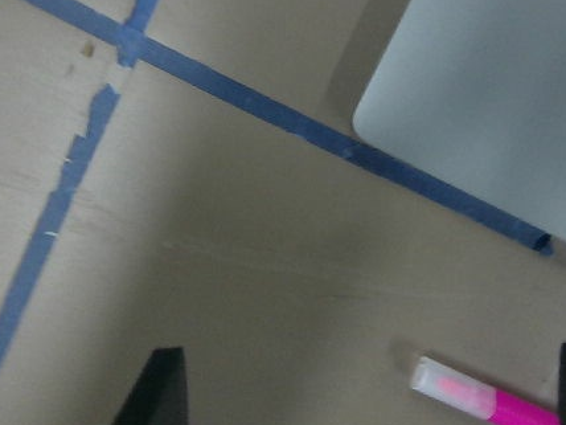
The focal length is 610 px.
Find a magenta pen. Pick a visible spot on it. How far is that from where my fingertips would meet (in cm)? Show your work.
Where the fingertips would meet: pixel (368, 359), depth: about 16.0 cm
Magenta pen: pixel (439, 381), depth: about 27.6 cm
Forward = object depth - fingertip depth = 27.6 - 16.0 = 11.6 cm
Right of the fingertips: about 4.1 cm
Down from the fingertips: about 5.2 cm
Straight-line distance = sqrt(forward^2 + right^2 + down^2) = sqrt(11.6^2 + 4.1^2 + 5.2^2) = 13.4 cm
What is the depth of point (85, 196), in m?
0.270
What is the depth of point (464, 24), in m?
0.260
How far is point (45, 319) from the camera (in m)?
0.276
